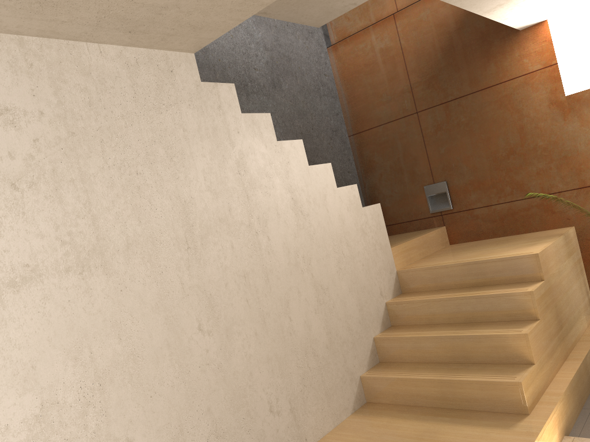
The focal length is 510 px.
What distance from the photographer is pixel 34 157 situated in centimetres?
208

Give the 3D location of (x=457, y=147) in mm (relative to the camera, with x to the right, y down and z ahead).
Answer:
(1431, -653, 4507)

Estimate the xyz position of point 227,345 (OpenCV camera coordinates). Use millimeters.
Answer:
(-349, 640, 2635)

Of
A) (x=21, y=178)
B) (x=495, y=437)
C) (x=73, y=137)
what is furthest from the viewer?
(x=495, y=437)

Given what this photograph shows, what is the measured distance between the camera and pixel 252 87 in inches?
169

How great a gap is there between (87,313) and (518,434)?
2130 mm

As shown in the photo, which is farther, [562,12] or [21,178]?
[562,12]

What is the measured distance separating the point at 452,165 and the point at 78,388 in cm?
359

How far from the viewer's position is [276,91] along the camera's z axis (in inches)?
178

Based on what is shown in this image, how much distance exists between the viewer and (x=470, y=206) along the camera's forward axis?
4.52m

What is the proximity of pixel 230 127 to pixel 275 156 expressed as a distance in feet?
1.20

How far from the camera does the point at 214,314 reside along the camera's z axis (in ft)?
8.57

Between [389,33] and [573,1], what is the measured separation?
62.7 inches

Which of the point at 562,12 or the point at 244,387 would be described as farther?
the point at 562,12

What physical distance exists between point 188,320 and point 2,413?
0.86 metres

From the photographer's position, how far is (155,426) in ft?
7.44

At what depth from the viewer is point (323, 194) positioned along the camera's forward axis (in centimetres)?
345

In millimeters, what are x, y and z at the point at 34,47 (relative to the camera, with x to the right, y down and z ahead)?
(-1103, -735, 2161)

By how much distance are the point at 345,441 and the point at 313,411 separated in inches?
9.7

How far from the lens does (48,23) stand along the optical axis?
209cm

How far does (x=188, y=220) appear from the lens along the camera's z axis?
2590mm

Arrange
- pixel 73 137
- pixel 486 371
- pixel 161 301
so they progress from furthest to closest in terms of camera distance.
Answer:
pixel 486 371 > pixel 161 301 > pixel 73 137
